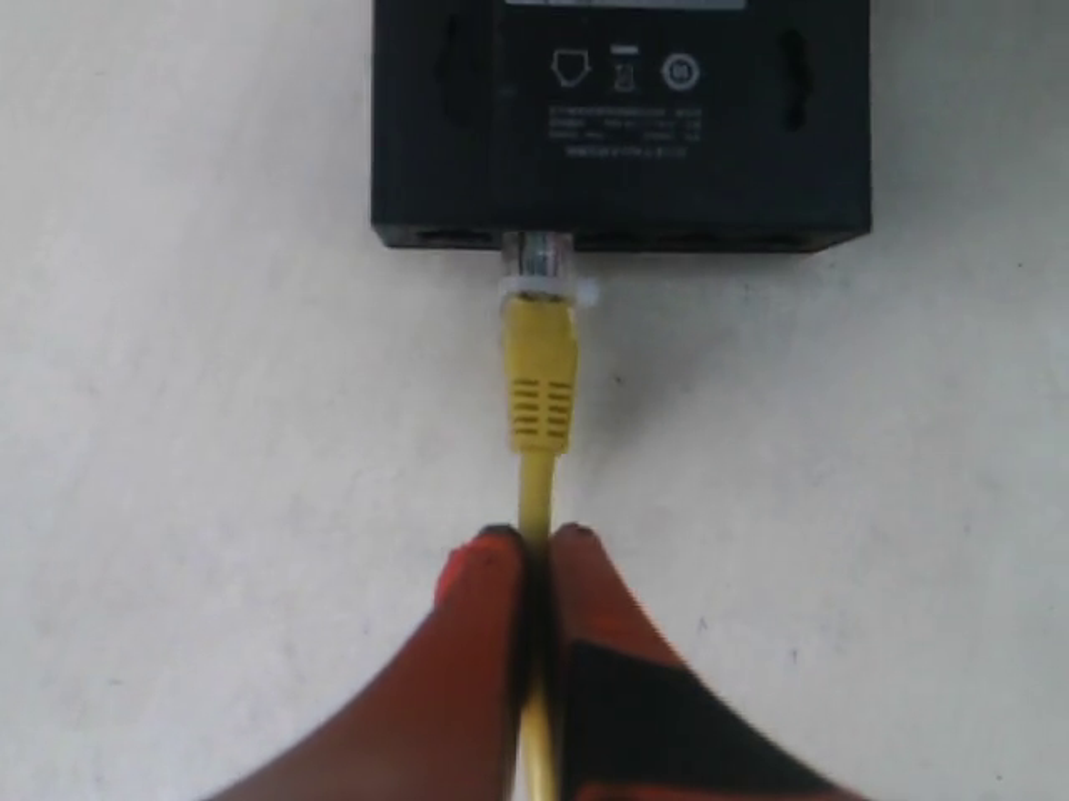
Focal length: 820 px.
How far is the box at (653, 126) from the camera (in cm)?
12.7
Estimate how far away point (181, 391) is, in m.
0.146
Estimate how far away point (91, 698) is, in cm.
14.3
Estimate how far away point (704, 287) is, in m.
0.154
